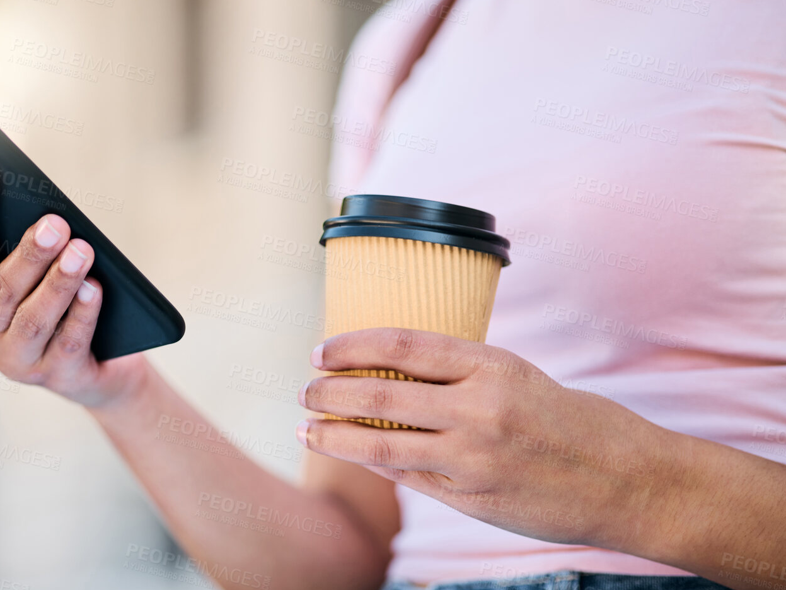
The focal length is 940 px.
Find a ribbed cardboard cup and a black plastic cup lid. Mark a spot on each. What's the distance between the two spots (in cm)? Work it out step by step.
Ribbed cardboard cup: pixel (411, 271), depth ≈ 44.4 cm
Black plastic cup lid: pixel (415, 223), depth ≈ 43.8 cm
Offset in the image plane ≈ 2.2 cm
Depth offset = 44.4 − 43.8 = 0.6 cm
Distance = √(offset in the image plane² + depth offset²) = √(2.2² + 0.6²) = 2.3 cm
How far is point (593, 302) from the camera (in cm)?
53.5
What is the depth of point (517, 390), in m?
0.40
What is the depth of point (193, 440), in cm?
61.2
